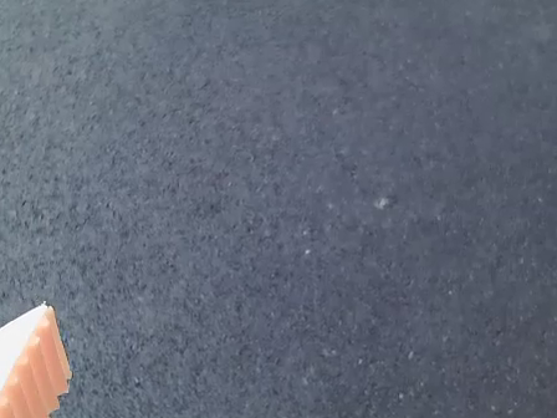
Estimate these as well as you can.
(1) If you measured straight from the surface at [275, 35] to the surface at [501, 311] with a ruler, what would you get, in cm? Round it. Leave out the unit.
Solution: 16
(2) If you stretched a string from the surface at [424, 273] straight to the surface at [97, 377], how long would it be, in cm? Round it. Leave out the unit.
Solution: 14
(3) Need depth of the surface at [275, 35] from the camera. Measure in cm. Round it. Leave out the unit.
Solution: 32
